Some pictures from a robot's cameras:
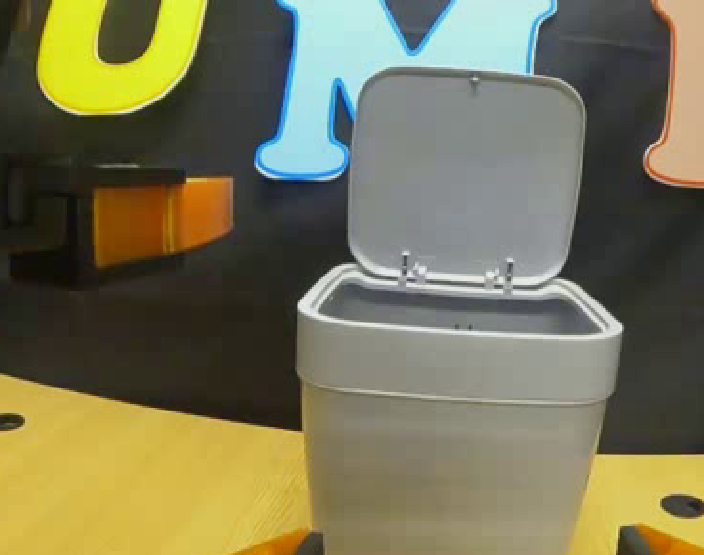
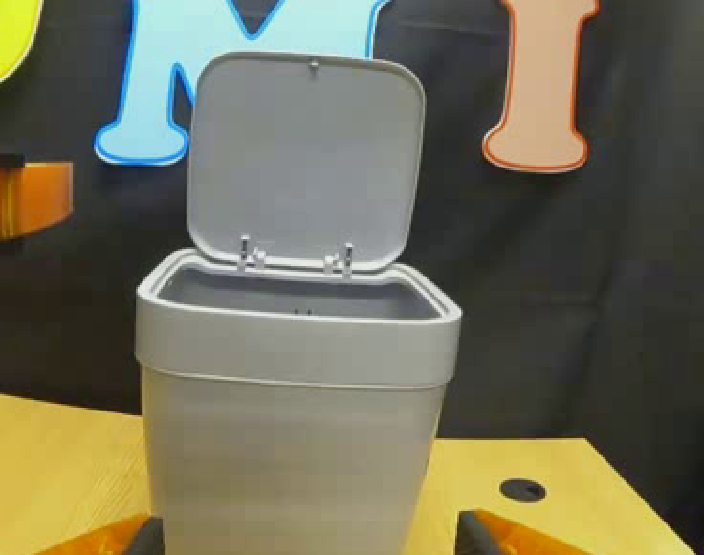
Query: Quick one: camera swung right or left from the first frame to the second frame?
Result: Right.
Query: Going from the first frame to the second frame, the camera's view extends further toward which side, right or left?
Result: Right.
